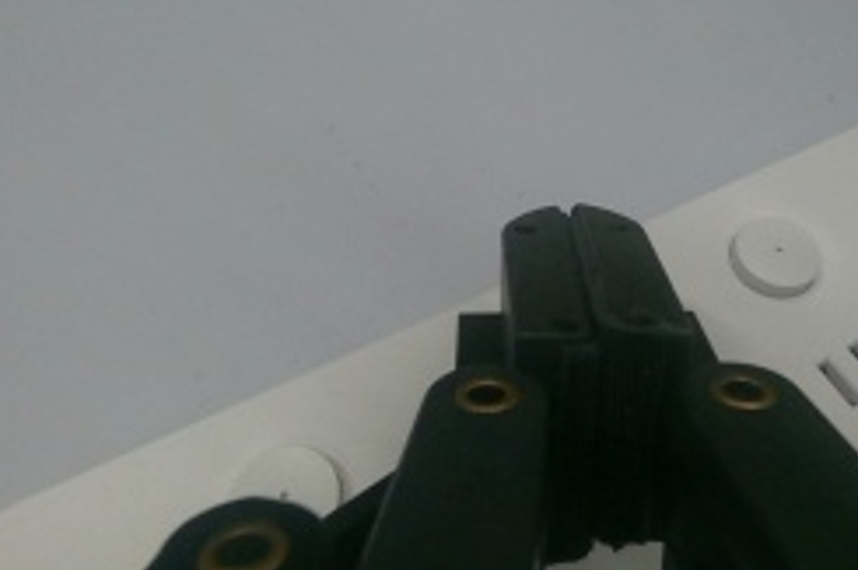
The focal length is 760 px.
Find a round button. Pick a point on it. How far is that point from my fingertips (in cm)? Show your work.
Where the fingertips would meet: at (542, 267), depth ≈ 11.2 cm
Round button: at (772, 257), depth ≈ 12.3 cm
Forward = object depth − fingertip depth = 12.3 − 11.2 = 1.1 cm
Right of the fingertips ≈ 3.8 cm
Down from the fingertips ≈ -0.1 cm
Distance = √(forward² + right² + down²) = √(1.1² + 3.8² + (-0.1)²) = 4.0 cm
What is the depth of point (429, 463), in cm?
6.1
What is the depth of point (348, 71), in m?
0.20
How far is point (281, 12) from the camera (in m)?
0.21
